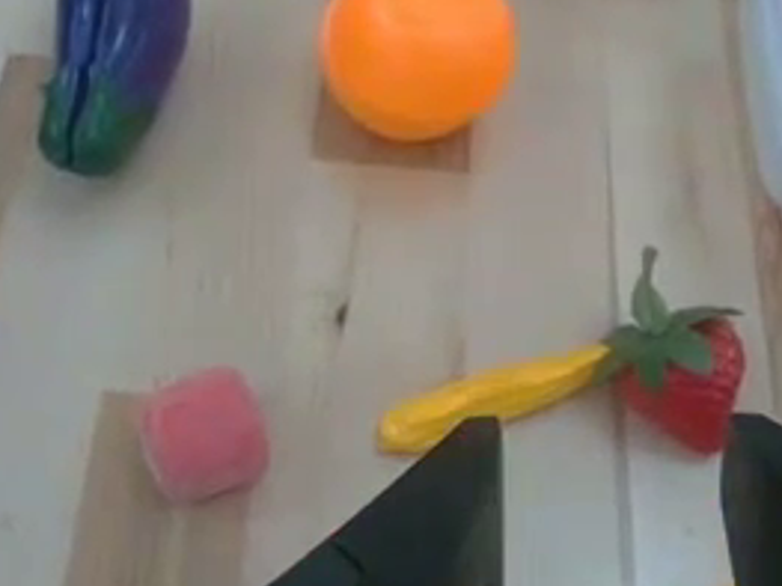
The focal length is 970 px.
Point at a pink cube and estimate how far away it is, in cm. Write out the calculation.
Pixel: (200, 426)
Opposite edges: (182, 378), (224, 492)
Size in pixels = √((224 - 182)² + (492 - 378)²) = 121 px
Real size ≈ 2.8 cm
Depth = focal length · real size / size in pixels = 970 · 2.8 / 121 = 22.4 cm
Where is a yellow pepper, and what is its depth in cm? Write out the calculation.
Pixel: (503, 394)
Opposite edges: (380, 439), (606, 355)
Size in pixels = √((606 - 380)² + (439 - 355)²) = 241 px
Real size ≈ 6.2 cm
Depth = focal length · real size / size in pixels = 970 · 6.2 / 241 = 25.0 cm
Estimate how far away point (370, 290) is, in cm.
26.4
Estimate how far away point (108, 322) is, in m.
0.245
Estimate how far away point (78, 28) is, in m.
0.250
